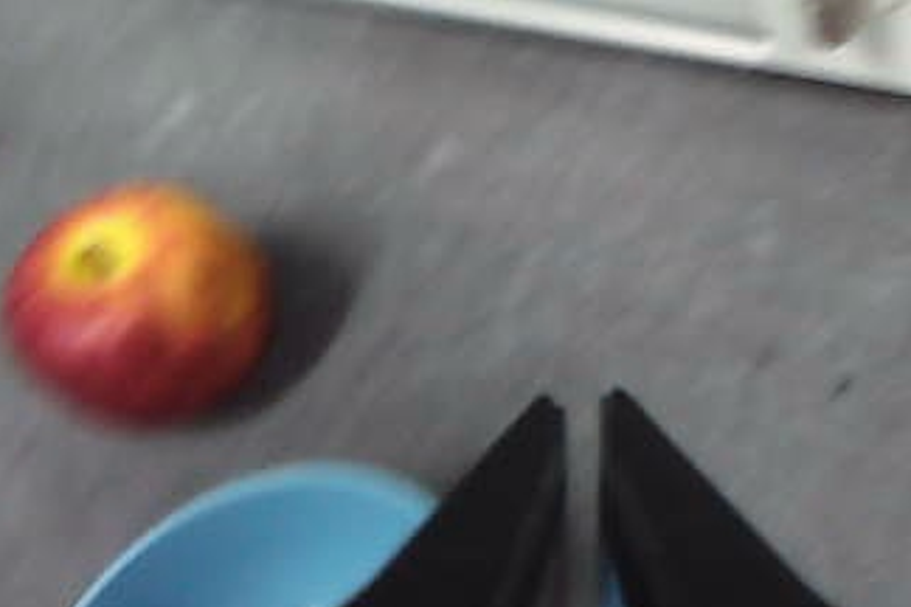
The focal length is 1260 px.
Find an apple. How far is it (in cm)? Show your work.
Position in the image: (139, 302)
Endpoints: (45, 229), (238, 383)
Size in the image = sqrt((238 - 45)**2 + (383 - 229)**2) = 247 px
Physical size ~ 7.6 cm
Depth = focal length * physical size / size in the image = 1260 * 7.6 / 247 = 38.8 cm
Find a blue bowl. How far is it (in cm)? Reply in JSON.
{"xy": [257, 560], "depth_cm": 33.0}
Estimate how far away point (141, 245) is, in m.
0.375
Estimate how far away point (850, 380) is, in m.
0.356
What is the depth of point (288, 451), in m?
0.389
